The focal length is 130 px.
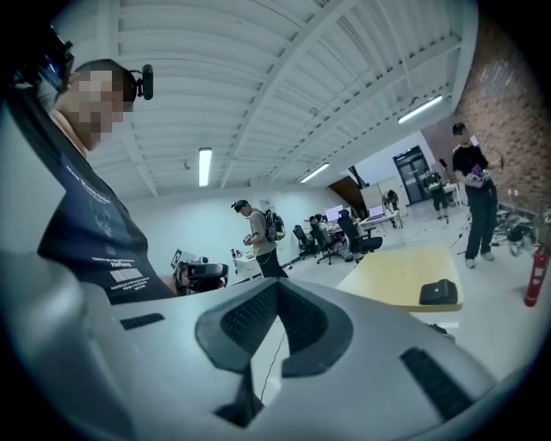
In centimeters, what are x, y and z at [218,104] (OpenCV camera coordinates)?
(-80.1, -155.7, 139.8)

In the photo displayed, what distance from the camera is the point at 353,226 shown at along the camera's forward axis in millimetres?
2384

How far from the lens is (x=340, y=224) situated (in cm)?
225.1

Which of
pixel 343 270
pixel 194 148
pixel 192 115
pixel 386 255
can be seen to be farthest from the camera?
pixel 343 270

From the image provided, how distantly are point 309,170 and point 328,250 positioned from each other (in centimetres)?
294.5

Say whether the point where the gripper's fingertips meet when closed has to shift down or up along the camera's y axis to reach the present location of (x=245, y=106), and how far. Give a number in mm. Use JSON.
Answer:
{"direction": "up", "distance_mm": 1689}

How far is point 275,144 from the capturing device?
2741 mm

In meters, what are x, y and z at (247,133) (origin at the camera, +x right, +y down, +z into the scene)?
(-0.455, -1.349, 1.884)

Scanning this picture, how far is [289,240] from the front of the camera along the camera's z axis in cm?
423.0

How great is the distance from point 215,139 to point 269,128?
1036mm

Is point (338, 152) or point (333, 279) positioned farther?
point (338, 152)

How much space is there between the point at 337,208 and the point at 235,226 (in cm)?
307.2

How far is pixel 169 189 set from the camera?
9.379 feet

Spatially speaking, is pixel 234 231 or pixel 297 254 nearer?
pixel 234 231

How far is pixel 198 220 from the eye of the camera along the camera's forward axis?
3116 millimetres

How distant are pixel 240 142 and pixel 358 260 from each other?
10.694 feet

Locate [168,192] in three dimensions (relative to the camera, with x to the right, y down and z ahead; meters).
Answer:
(-2.857, -0.617, 2.854)

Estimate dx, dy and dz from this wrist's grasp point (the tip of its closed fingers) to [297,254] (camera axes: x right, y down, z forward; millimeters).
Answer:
(754, 1266, 4143)

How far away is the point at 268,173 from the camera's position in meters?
4.137

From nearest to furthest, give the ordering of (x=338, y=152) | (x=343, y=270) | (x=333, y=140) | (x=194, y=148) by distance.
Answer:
1. (x=194, y=148)
2. (x=343, y=270)
3. (x=333, y=140)
4. (x=338, y=152)

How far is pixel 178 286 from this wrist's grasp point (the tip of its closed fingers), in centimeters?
30.1

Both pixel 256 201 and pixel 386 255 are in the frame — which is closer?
pixel 386 255

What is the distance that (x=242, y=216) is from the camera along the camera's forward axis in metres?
3.713

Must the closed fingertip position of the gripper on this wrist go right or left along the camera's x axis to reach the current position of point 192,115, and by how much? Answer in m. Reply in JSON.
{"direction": "left", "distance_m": 1.191}

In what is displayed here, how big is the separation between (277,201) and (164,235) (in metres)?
3.477

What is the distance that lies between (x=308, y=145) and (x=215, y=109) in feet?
6.896

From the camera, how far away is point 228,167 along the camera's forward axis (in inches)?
106.88
